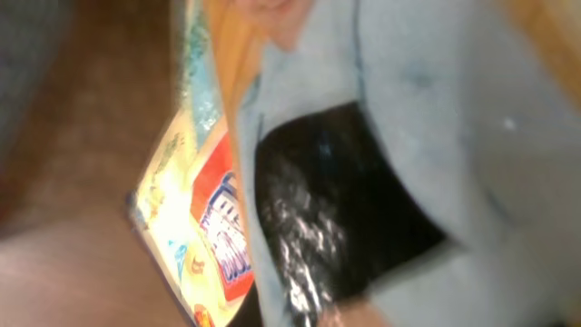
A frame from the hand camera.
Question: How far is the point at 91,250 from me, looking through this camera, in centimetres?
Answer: 32.7 centimetres

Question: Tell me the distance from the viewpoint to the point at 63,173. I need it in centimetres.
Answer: 31.3 centimetres

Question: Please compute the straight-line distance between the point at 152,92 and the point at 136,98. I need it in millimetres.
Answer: 18 millimetres

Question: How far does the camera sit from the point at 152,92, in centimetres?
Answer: 31.5 centimetres

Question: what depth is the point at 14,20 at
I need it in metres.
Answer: 0.236 metres

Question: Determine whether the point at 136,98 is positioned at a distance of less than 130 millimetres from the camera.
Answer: No

